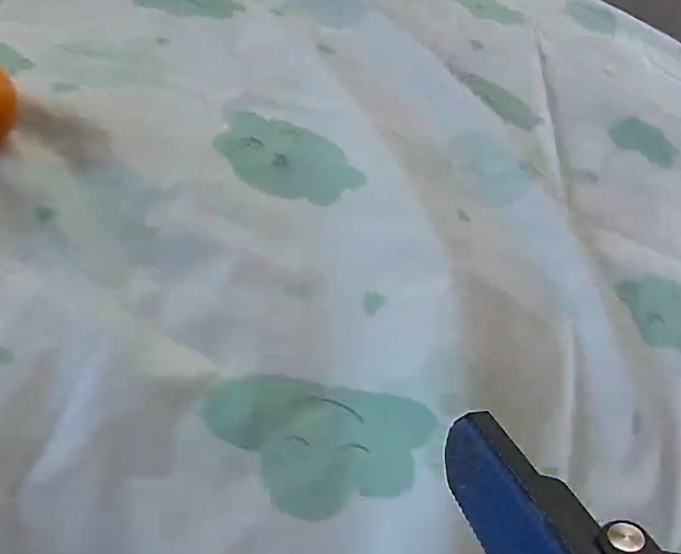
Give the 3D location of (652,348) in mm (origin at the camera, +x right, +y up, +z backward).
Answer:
(140, -32, -223)

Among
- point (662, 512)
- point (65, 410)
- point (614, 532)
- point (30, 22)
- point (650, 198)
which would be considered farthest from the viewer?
point (650, 198)

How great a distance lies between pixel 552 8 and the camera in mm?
421

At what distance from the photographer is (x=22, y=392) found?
148 millimetres

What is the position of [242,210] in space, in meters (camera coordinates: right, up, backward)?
(-0.037, 0.025, -0.210)

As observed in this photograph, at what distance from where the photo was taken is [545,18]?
40.4 centimetres

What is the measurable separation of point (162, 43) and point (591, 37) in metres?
0.344

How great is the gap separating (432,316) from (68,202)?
0.140 meters

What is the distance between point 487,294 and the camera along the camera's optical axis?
0.214 meters

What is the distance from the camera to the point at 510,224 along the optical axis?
9.47 inches

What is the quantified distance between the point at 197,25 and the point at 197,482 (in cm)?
23.9

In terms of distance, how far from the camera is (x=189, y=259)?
191 mm

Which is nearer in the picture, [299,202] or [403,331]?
[403,331]

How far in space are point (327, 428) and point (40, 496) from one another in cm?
8.7

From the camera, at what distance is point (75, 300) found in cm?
17.0

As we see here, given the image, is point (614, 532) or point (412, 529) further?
point (412, 529)

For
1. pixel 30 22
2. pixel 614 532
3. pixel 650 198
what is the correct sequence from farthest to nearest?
pixel 650 198
pixel 30 22
pixel 614 532

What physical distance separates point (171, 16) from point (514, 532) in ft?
0.971

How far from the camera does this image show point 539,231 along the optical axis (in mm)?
240

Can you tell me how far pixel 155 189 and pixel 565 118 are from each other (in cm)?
24.1

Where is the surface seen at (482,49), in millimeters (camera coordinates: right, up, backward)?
(97, 142, -339)

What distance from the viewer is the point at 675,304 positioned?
24.3 centimetres

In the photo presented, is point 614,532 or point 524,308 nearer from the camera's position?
point 614,532
